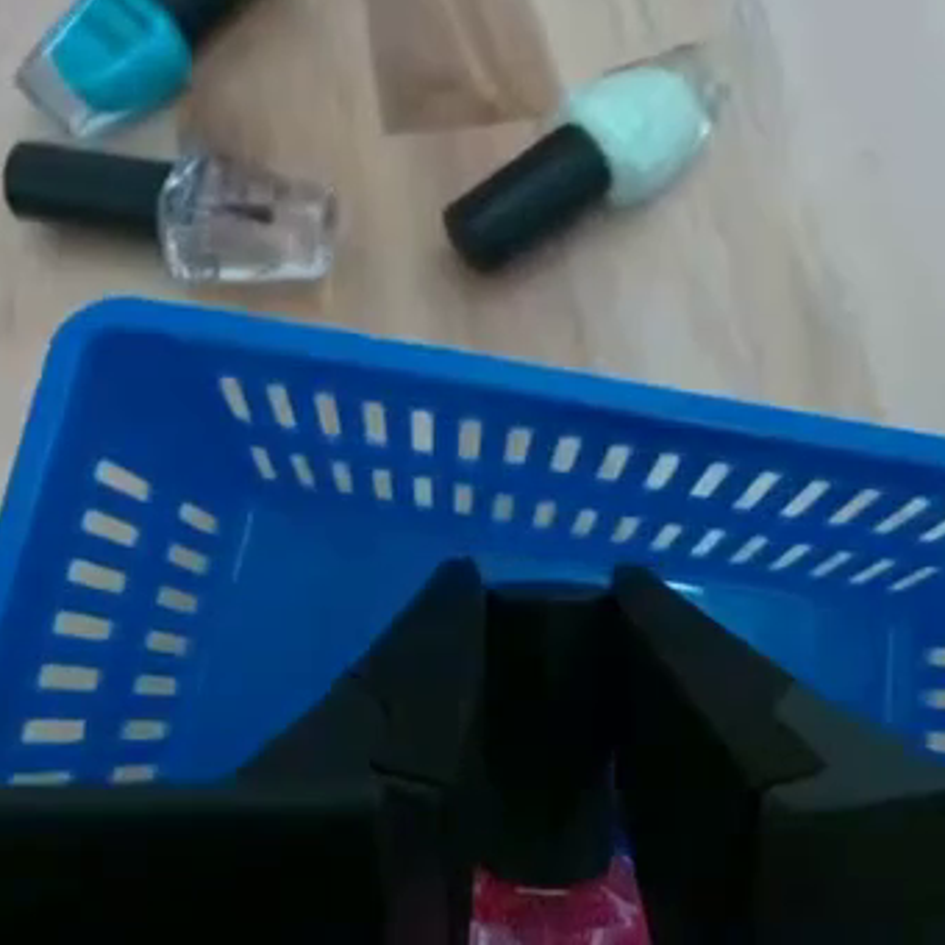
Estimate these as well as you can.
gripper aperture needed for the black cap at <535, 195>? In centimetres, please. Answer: 1.6cm
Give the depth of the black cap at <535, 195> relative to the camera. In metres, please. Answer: 0.169m
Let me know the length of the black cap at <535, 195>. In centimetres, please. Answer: 3.2cm
